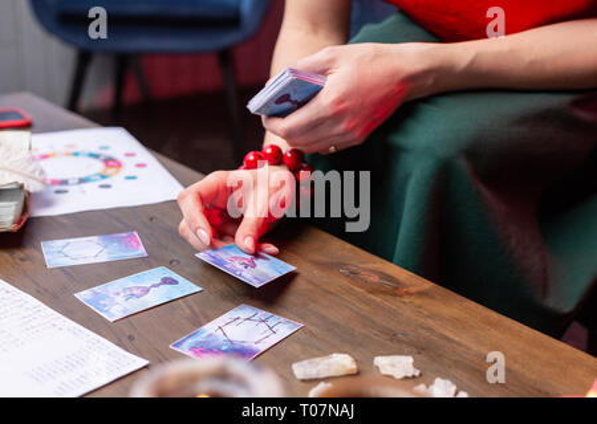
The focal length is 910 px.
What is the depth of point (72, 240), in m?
1.007
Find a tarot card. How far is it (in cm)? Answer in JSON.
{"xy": [238, 334], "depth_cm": 86.0}
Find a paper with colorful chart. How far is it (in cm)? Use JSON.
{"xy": [97, 172], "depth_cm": 119.7}
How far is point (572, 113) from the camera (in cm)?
111.3
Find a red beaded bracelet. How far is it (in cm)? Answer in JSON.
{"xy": [279, 158], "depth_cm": 111.5}
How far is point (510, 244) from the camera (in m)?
1.112
